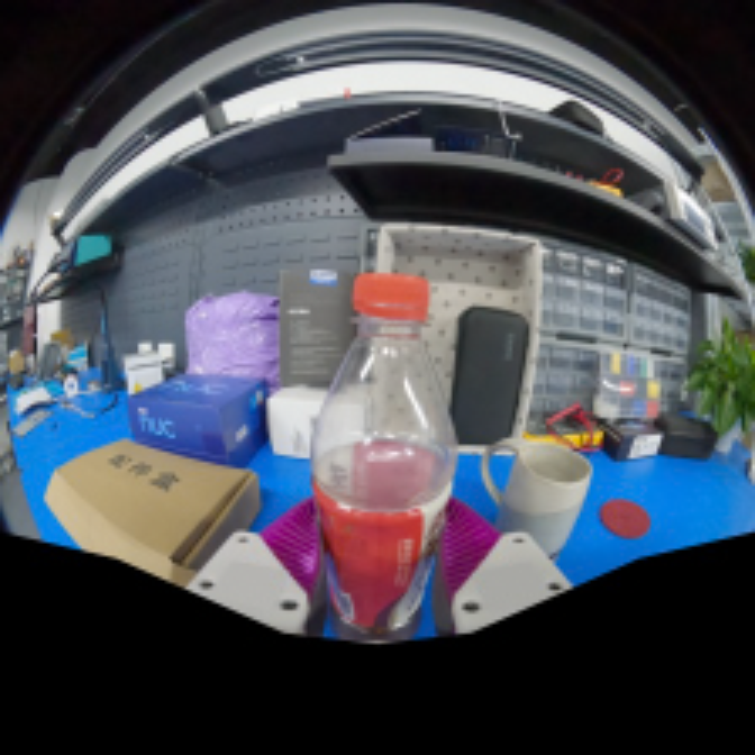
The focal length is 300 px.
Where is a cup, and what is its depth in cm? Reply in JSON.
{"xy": [547, 483], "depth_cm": 19.0}
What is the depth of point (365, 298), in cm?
10.1
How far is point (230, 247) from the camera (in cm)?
69.7
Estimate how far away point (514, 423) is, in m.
0.437
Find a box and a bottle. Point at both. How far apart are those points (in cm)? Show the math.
Box: pixel (163, 514), depth: about 17.0 cm
Bottle: pixel (382, 443), depth: about 9.4 cm
Gap across the image: about 20.1 cm
Depth gap = 17.0 - 9.4 = 7.6 cm
Distance = sqrt(gap across the image^2 + depth gap^2) = sqrt(20.1^2 + 7.6^2) = 21.5 cm
